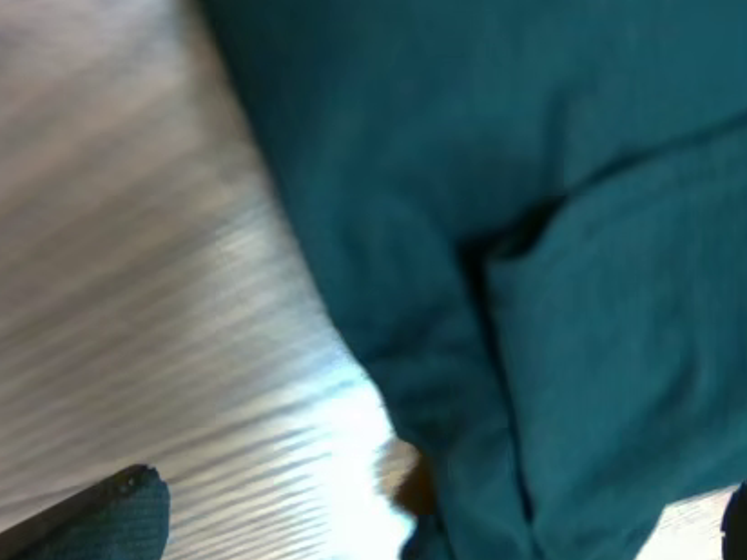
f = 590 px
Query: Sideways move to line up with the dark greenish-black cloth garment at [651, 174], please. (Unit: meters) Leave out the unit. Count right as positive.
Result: +0.065
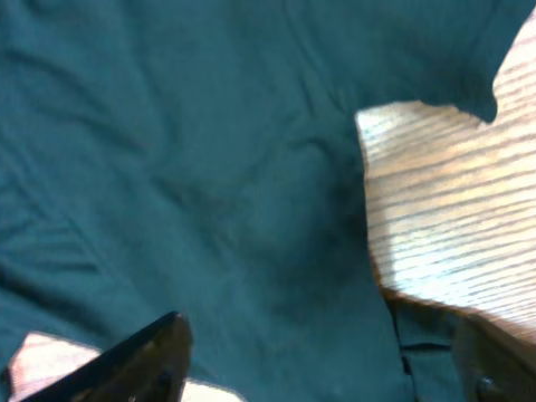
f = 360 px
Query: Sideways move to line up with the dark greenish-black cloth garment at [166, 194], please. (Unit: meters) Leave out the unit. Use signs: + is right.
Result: -0.098
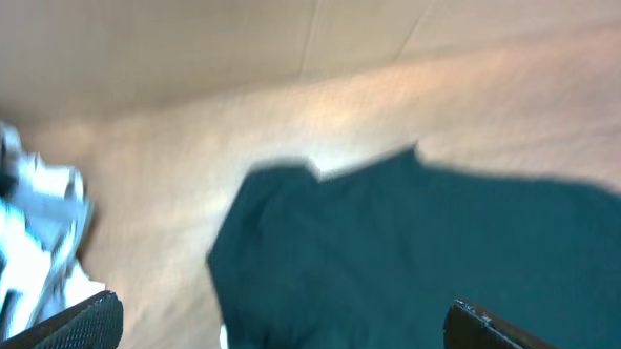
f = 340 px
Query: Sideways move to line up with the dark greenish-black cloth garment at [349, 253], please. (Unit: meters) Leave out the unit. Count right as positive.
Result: +0.075
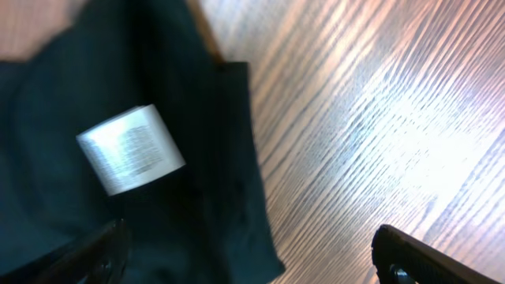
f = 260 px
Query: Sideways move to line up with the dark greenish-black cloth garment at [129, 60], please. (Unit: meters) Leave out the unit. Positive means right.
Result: -0.079
